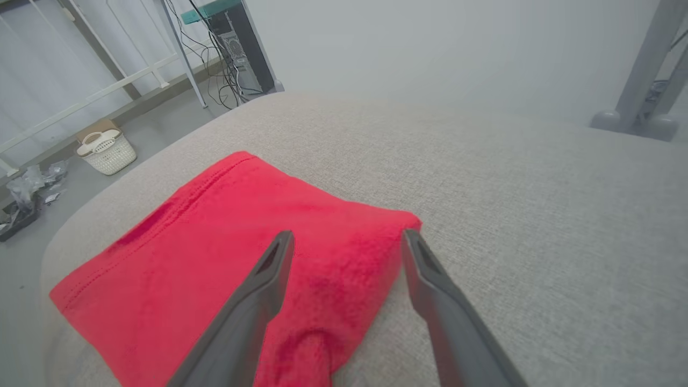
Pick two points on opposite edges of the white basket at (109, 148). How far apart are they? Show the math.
True size ≈ 17.6 cm
Endpoints: (89, 163), (125, 137)
Apparent size = √((125 - 89)² + (163 - 137)²) = 44 px
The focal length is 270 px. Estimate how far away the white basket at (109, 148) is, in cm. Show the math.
Depth = focal length × true size / apparent size = 270 × 17.6 / 44 = 108.0 cm
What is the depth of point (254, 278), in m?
0.078
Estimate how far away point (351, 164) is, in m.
0.275
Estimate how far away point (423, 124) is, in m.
0.304
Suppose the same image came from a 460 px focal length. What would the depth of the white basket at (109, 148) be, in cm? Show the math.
Depth = focal length × true size / apparent size = 460 × 17.6 / 44 = 184.0 cm
